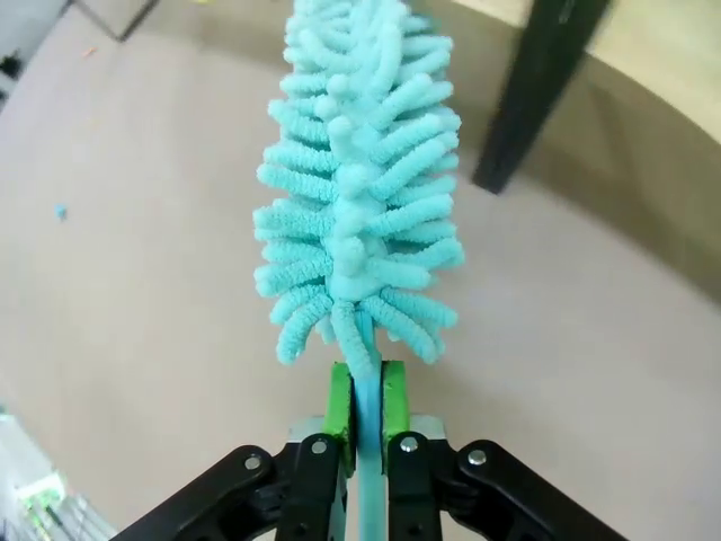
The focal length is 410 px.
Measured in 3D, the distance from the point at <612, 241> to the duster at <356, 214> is 226 mm.
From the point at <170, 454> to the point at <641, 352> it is 367 mm.
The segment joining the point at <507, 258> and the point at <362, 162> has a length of 176 mm.
